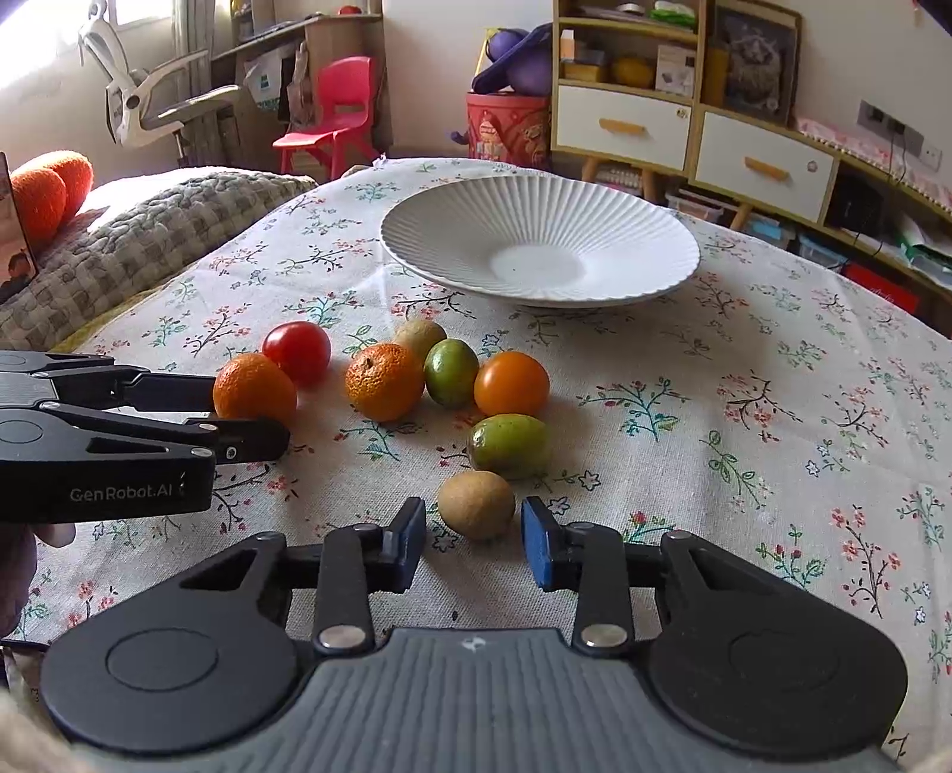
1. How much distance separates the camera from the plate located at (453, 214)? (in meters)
approx. 0.317 m
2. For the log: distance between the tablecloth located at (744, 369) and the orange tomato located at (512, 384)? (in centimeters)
approx. 15.1 cm
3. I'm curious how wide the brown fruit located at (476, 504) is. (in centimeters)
approx. 2.8 cm
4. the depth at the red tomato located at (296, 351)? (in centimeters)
approx. 20.7 cm
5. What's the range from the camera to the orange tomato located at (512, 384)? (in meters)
approx. 0.188 m
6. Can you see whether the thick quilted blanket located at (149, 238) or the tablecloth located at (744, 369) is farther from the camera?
the thick quilted blanket
